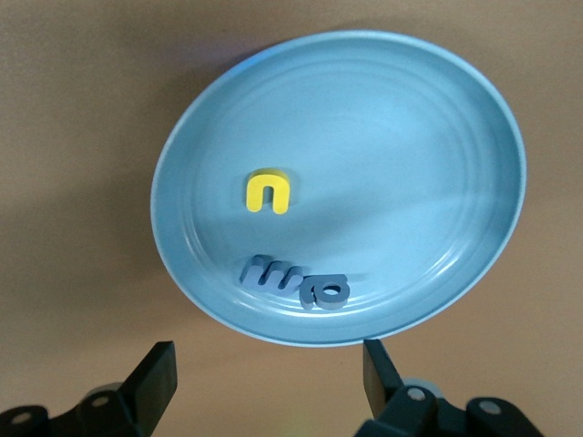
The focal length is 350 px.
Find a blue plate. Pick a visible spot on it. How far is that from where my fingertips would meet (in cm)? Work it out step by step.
Where the fingertips would meet: pixel (270, 348), depth ≈ 16.4 cm
Blue plate: pixel (395, 143), depth ≈ 18.6 cm
Ahead = object depth - fingertip depth = 18.6 - 16.4 = 2.2 cm
Right of the fingertips ≈ 6.5 cm
Down from the fingertips ≈ -10.0 cm
Straight-line distance = √(ahead² + right² + down²) = √(2.2² + 6.5² + (-10.0)²) = 12.1 cm
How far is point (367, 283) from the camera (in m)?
0.24
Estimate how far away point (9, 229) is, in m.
0.21
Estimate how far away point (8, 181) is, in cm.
19.0
